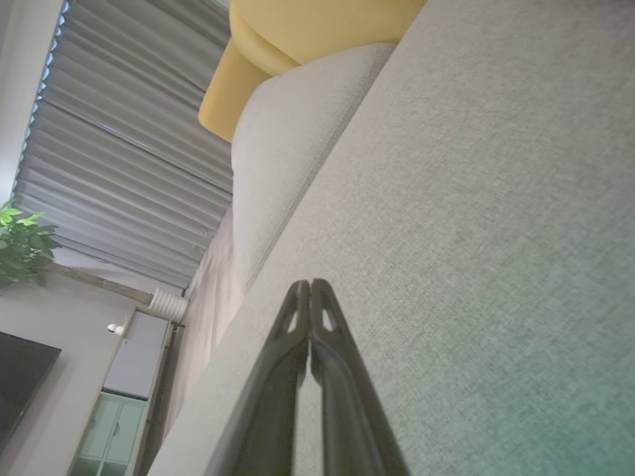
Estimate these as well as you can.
So is pixel (176, 371) further from the camera than 200 centimeters, would you say?
A. Yes
B. No
-> A. Yes
Do you think pixel (260, 188) or pixel (193, 243) is closer to the camera?
A. pixel (260, 188)
B. pixel (193, 243)
-> A. pixel (260, 188)
how much further back is pixel (103, 112) compared to pixel (112, 405)
A. 115 centimeters
B. 293 centimeters
C. 184 centimeters
-> A. 115 centimeters
Check: pixel (48, 258) nearer than 600 centimeters to camera?
A. Yes
B. No
-> A. Yes
What's the distance to pixel (630, 348) from the camera position?
A. 10 centimeters
B. 20 centimeters
-> A. 10 centimeters
In the actual world, pixel (48, 258) is how far from pixel (630, 348)?
A. 85 centimeters
B. 834 centimeters
C. 182 centimeters
D. 389 centimeters
-> D. 389 centimeters
